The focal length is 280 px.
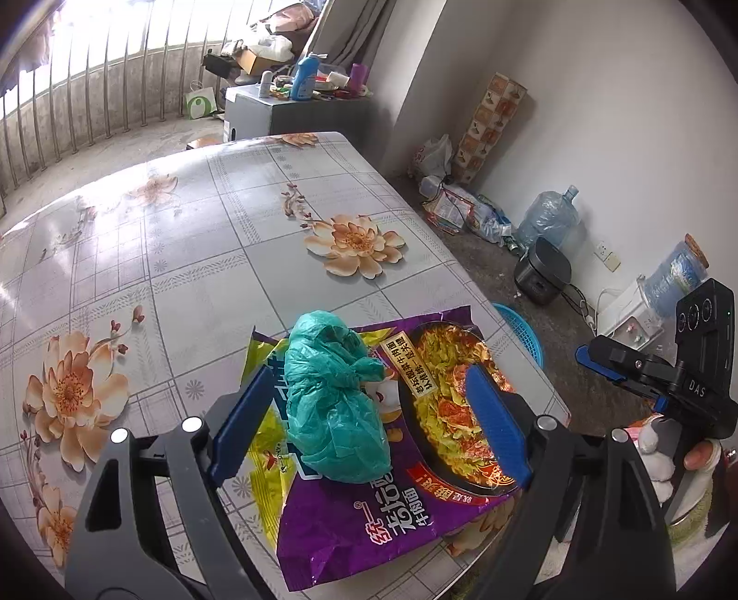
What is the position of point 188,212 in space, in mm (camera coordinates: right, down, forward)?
(-202, -90, 258)

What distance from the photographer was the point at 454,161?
149.9 centimetres

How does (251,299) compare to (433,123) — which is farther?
(433,123)

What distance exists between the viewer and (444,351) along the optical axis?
239 mm

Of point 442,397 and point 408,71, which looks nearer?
point 442,397

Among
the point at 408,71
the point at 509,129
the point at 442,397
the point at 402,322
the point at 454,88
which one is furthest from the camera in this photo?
the point at 509,129

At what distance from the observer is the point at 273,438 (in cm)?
15.4

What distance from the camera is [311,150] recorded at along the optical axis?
16.22 inches

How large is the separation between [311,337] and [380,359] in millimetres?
84

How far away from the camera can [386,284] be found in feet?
0.914

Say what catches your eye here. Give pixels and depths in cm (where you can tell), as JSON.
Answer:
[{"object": "water jug", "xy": [549, 217]}, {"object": "crumpled green plastic bag", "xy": [332, 406], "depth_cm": 13.8}, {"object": "purple instant-noodle wrapper", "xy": [369, 531], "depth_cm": 13.1}, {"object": "table", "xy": [185, 231], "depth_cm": 24.2}, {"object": "rice cooker", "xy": [544, 273], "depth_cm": 103.8}]

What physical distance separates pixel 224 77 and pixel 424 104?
1171mm

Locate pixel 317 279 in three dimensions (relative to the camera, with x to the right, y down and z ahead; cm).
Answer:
(-4.9, -1.2, 25.6)

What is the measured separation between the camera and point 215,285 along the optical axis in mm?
218

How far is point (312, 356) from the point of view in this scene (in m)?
0.146

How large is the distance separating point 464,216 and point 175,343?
137.2 cm

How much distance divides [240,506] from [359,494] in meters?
0.077

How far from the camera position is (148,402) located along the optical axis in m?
0.142
